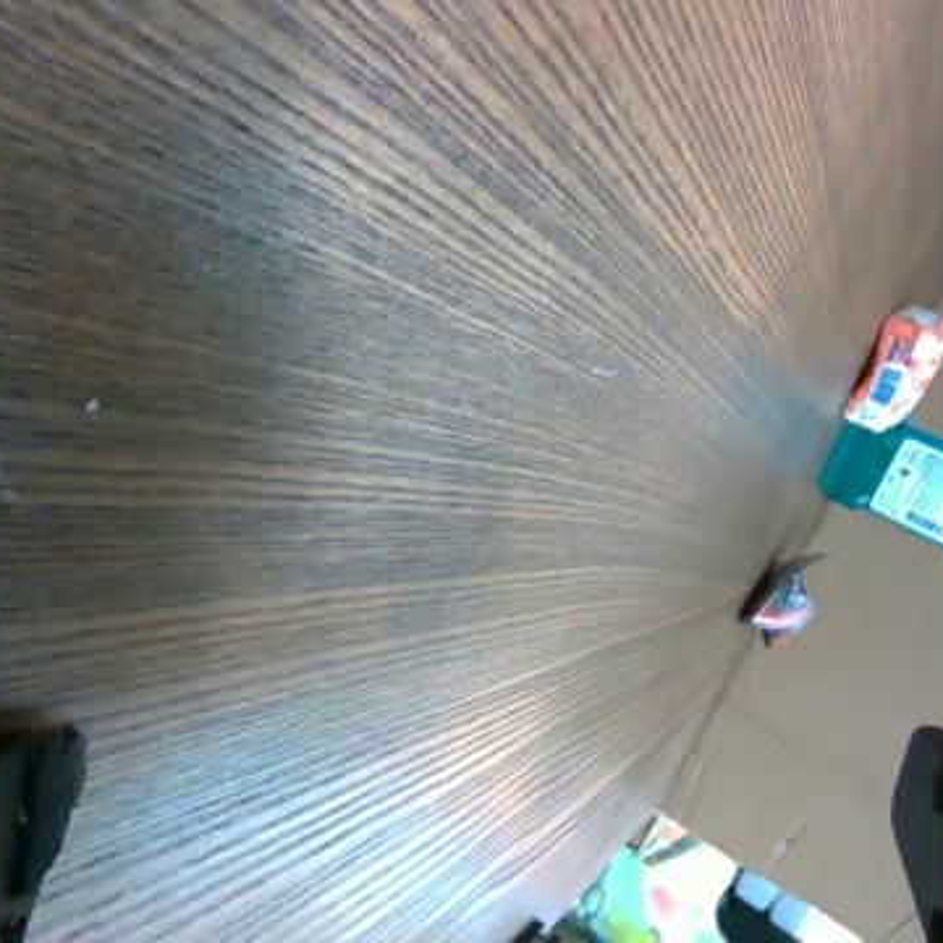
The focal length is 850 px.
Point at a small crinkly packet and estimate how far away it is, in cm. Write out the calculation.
Position in the image: (910, 349)
Opposite edges: (872, 429), (927, 310)
Span in the image = sqrt((927 - 872)**2 + (429 - 310)**2) = 131 px
True span ~ 7.7 cm
Distance = focal length * true span / span in the image = 850 * 7.7 / 131 = 50.0 cm
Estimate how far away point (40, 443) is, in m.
0.080
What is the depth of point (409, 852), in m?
0.236
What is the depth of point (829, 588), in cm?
78.3
